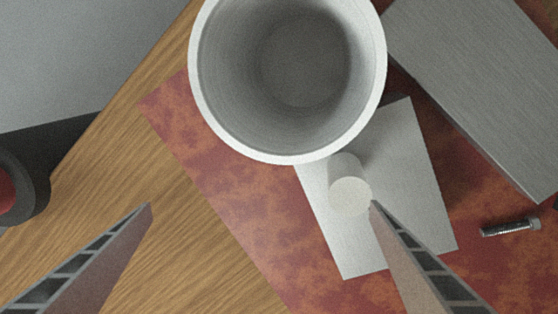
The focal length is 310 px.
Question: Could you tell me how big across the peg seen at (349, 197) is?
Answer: approx. 2.5 cm

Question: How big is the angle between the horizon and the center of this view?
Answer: approx. 71 deg

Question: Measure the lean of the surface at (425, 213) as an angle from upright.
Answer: approx. 90 deg

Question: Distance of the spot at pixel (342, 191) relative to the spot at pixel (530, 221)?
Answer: approx. 18.5 cm

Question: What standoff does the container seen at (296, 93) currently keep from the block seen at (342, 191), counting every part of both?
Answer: approx. 0.9 cm

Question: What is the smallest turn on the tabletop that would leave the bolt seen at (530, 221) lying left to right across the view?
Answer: approx. 19 deg

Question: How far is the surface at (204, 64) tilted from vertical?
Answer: approx. 0 deg

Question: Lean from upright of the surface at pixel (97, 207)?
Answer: approx. 90 deg

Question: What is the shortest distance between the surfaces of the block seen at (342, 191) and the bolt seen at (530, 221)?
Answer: approx. 3.1 cm

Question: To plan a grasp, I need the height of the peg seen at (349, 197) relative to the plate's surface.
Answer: approx. 4.8 cm

